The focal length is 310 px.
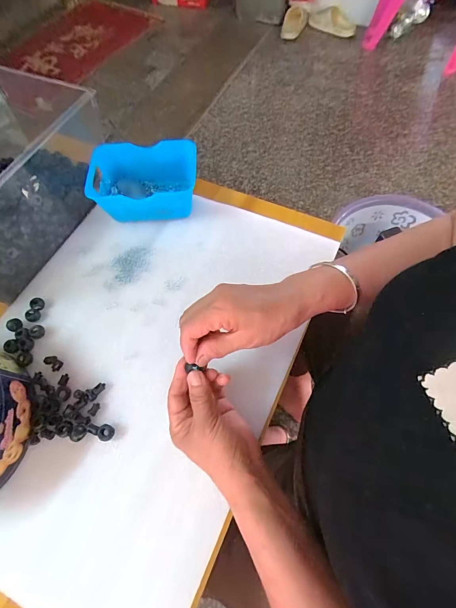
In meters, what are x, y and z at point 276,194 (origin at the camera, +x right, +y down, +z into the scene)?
(0.175, -0.394, 1.125)

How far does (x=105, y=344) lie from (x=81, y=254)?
0.154 metres

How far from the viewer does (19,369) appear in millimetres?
371

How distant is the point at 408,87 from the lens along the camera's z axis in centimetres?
130.1

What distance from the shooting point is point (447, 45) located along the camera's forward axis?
1414 mm

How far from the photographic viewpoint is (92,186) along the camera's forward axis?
0.447 metres

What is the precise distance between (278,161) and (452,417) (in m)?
1.175

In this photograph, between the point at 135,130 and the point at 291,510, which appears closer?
the point at 291,510

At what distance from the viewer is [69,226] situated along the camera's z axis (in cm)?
47.4

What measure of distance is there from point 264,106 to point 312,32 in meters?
0.505

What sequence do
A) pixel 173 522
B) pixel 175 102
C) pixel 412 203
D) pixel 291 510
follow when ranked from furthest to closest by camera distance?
1. pixel 175 102
2. pixel 412 203
3. pixel 173 522
4. pixel 291 510

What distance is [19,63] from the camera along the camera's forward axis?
145.3 cm

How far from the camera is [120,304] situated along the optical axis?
418mm

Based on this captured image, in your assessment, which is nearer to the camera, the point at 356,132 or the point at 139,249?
the point at 139,249

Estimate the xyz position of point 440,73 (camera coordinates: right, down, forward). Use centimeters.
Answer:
(92.5, -100.3, 136.2)

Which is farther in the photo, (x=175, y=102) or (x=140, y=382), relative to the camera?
(x=175, y=102)

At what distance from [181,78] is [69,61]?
1.938 ft

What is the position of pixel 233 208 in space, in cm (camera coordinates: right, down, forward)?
(0.9, -14.7, 48.1)

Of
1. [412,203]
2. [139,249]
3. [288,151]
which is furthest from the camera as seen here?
[288,151]

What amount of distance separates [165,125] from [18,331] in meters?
1.300

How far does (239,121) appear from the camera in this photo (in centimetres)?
126.5

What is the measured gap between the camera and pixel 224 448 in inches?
11.61

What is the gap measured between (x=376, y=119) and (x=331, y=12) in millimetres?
572
